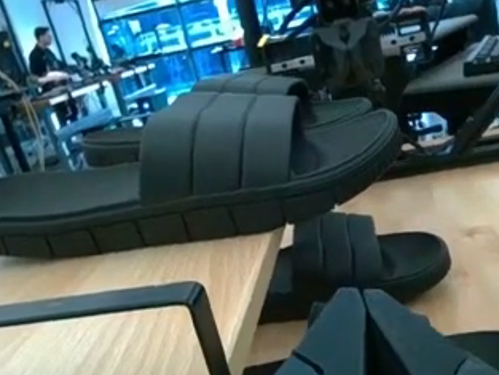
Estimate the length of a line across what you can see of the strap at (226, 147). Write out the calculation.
True span ≈ 7.4 cm
Endpoints: (142, 147), (290, 147)
Span in pixels = 290 − 142 = 148 px
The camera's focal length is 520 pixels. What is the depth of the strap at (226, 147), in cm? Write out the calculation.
Depth = focal length × true span / span in pixels = 520 × 7.4 / 148 = 26.0 cm
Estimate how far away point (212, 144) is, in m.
0.261
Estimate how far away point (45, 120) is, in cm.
406.1
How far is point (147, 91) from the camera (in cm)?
444.2
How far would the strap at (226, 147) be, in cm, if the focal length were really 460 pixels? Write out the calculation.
Depth = focal length × true span / span in pixels = 460 × 7.4 / 148 = 23.0 cm
